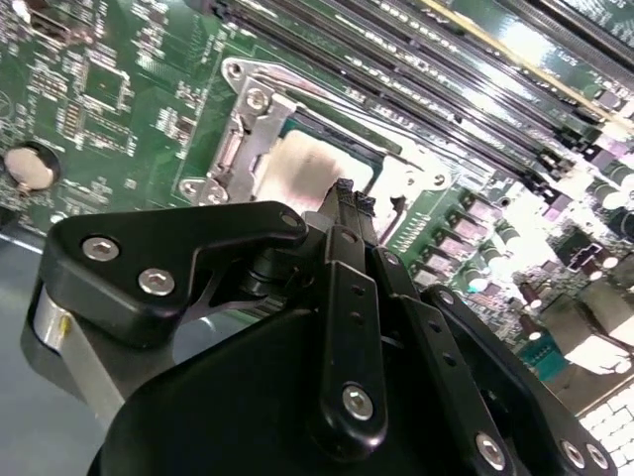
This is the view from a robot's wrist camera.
### How far away from the viewer does the spot at (303, 407) sit? Report lengths in millimetres. Just the number.
66

### Give me the range from the camera to the spot at (452, 52). Report lengths in millimetres. Just the number.
140

### I need to know: is the spot at (573, 358) nearer the camera than the spot at (285, 138) is? (Y/N)
N

### Camera distance of the spot at (522, 166)? Report lengths in millimetres. Just the number.
159

### what depth is the spot at (282, 136) at
Report lengths in millimetres. Just the number.
156

### Please give distance of the spot at (452, 52) from the spot at (303, 407). Report lengths in millimetres. Just the number.
131

### Find out if the spot at (388, 46) is farther than 300 mm from the camera
(Y/N)
N

